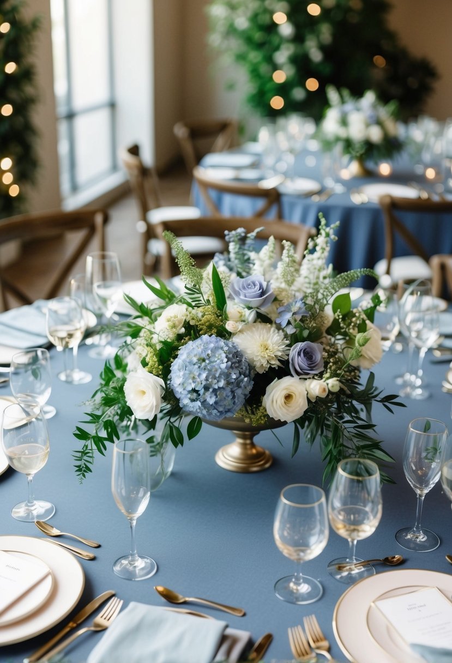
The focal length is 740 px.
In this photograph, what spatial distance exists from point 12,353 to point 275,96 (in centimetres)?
625

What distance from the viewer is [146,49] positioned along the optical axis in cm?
775

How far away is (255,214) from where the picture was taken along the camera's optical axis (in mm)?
3561

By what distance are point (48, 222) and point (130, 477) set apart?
6.19 feet

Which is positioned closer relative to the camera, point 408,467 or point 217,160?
point 408,467

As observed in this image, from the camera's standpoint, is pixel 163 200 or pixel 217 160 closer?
pixel 217 160

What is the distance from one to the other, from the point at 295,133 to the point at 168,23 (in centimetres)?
444

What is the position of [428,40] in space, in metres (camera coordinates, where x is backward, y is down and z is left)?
(-8.58, -3.37, -2.34)

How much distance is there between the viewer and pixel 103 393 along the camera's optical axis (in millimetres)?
1494

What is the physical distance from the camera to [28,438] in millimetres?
1268

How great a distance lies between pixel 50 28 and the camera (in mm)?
5691

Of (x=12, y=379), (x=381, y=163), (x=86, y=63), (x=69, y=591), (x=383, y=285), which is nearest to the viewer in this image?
(x=69, y=591)

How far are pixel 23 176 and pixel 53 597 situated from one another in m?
4.46

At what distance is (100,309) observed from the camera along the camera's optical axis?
1998mm

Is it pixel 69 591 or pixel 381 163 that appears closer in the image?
pixel 69 591

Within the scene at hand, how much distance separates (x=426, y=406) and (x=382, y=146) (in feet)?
8.42

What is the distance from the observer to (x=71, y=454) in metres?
1.50

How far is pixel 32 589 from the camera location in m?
1.11

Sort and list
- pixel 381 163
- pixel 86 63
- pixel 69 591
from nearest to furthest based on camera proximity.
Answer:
1. pixel 69 591
2. pixel 381 163
3. pixel 86 63

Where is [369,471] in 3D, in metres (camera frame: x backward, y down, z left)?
(-1.09, 0.21, -0.21)

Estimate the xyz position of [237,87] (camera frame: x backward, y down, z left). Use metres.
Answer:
(-8.95, -2.94, -0.14)

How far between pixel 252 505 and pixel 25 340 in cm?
92

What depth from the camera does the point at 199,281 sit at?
4.56 feet
